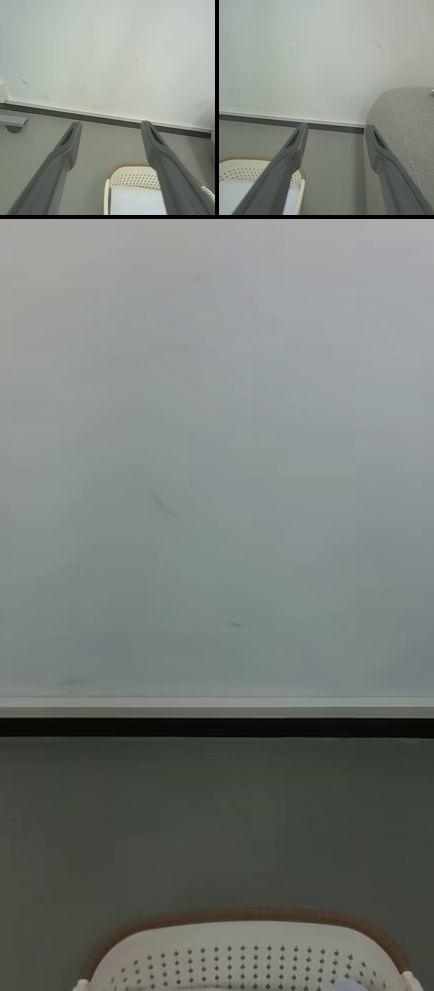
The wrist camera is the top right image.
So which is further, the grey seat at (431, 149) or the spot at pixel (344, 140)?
The spot at pixel (344, 140) lies farther out.

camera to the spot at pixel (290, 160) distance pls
Its depth is about 7.8 cm.

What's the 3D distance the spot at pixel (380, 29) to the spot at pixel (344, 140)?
I'd say 50.1 cm.

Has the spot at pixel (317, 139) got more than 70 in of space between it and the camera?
no

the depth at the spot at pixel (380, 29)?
Looks like 50.8 cm.

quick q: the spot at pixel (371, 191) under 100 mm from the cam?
no

